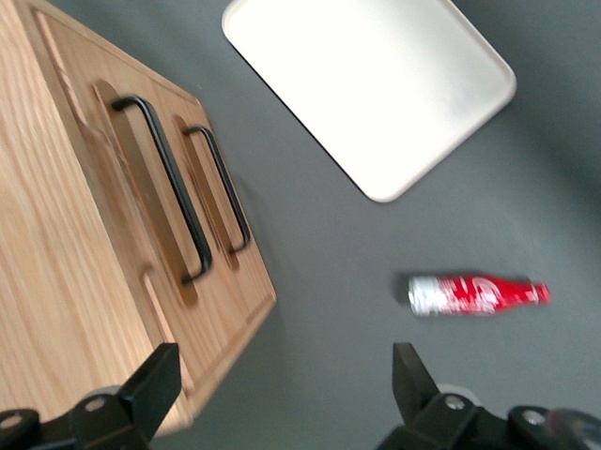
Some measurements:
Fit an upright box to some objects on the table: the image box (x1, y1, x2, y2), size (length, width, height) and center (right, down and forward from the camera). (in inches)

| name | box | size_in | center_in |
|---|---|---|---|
| red bottle | [408, 275, 550, 316] | [7.6, 2.0, 2.0] | [10.1, 3.9, 20.6] |

